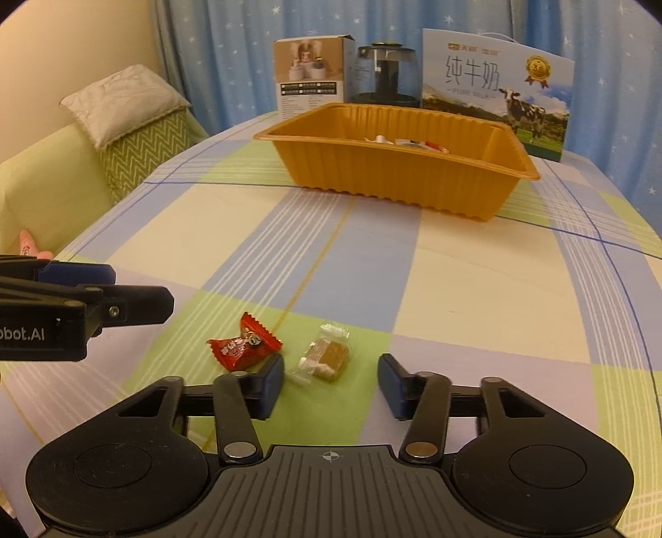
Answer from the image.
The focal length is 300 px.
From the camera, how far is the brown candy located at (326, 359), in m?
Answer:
0.166 m.
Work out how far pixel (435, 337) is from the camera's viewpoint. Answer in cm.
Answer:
18.3 cm.
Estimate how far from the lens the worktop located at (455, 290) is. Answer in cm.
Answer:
21.0 cm.
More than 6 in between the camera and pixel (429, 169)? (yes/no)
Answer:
Yes.
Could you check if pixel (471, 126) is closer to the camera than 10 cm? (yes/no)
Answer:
No.
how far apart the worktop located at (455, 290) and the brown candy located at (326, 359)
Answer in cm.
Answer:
10.9 cm.
